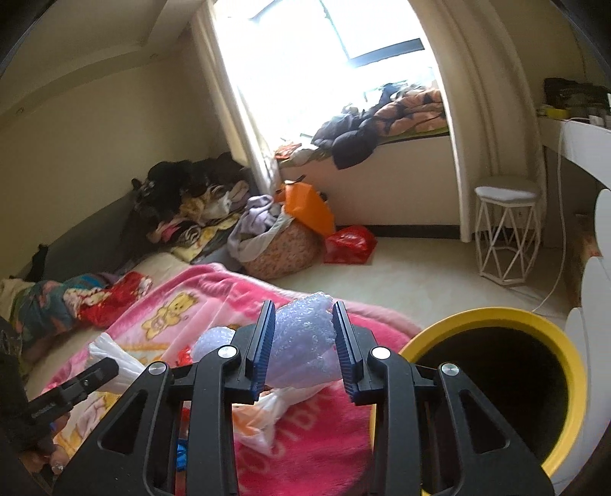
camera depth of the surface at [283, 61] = 1930 mm
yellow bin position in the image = [492, 319]
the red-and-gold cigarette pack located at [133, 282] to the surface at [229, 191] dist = not in view
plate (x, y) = plate not visible
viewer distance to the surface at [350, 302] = 422 mm
